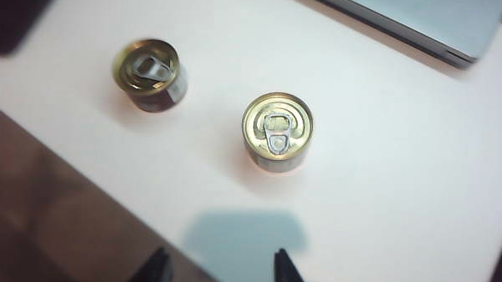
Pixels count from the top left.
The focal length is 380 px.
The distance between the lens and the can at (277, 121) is 290 mm.
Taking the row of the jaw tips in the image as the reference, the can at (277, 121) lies above it.
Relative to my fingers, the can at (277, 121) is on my right.
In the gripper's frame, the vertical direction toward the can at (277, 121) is down.
